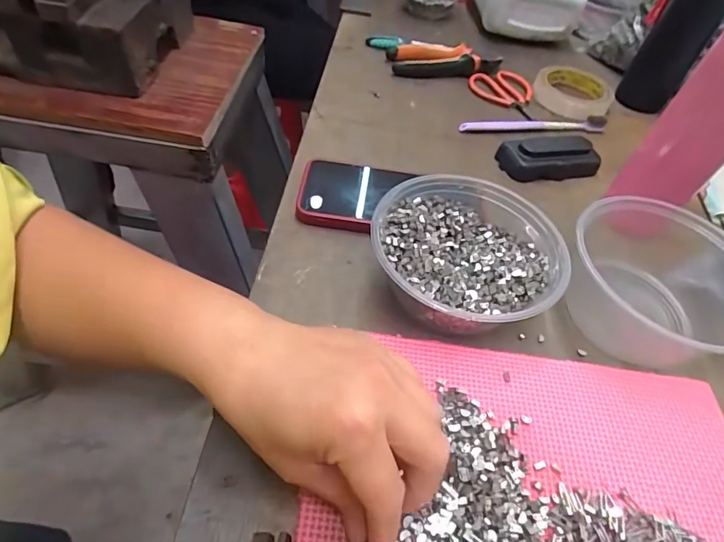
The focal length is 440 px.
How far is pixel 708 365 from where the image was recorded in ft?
1.084

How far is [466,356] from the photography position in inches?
11.77

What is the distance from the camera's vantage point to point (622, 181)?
40.9 cm

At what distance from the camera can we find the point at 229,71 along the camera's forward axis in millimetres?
589

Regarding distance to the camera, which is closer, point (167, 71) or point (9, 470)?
point (167, 71)

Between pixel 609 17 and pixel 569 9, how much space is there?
0.177 metres

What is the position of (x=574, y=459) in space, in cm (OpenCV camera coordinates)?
(12.7, 11.3, 26.4)

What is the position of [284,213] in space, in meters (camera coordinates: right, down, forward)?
(-0.067, -0.049, 0.380)

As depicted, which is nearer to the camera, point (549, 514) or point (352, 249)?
point (549, 514)

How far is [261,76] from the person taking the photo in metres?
0.735

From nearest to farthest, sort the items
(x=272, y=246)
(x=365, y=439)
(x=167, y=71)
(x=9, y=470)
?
(x=365, y=439) < (x=272, y=246) < (x=167, y=71) < (x=9, y=470)

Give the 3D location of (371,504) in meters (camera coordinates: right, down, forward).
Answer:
(0.004, 0.101, 0.190)

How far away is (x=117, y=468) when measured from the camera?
2.894 ft

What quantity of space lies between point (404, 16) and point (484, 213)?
498 millimetres

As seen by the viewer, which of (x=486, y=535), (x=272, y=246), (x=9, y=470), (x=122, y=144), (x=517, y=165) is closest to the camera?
(x=486, y=535)

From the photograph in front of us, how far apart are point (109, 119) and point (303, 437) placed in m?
0.469

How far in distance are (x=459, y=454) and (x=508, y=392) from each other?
2.34 inches

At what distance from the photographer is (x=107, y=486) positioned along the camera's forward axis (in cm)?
86.4

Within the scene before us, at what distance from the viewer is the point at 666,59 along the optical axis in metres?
0.569

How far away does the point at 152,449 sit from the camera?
2.982ft

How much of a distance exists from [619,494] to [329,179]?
0.321m

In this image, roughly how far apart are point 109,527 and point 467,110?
3.138 ft

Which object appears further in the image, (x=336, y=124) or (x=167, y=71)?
(x=167, y=71)
